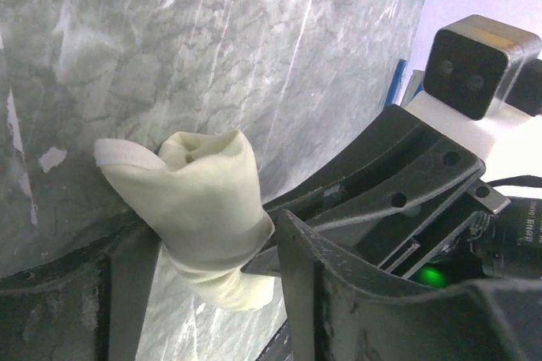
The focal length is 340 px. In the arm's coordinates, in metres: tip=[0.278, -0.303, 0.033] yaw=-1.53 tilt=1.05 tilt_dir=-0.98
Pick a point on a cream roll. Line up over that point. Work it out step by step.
Cream roll: at (203, 211)
Spot straight below the gripper: (215, 213)
Error right in the image ~ -0.018 m
Error up in the image ~ 0.012 m
Image right, in the arm's axes = (cos(yaw), sin(yaw)) = (cos(-1.53), sin(-1.53)) = (0.041, -0.999)
Image up, in the arm's axes = (-sin(yaw), cos(yaw)) = (0.999, 0.041)
Move = error right * image right + error up * image up = -0.018 * (0.041, -0.999) + 0.012 * (0.999, 0.041) = (0.011, 0.018) m
Target = tip + move = (0.278, -0.303) + (0.011, 0.018) = (0.289, -0.285) m
Distance to move = sqrt(0.011**2 + 0.018**2) = 0.021 m
Lined up before moving (within 0.02 m)? 0.021 >= 0.02, so no
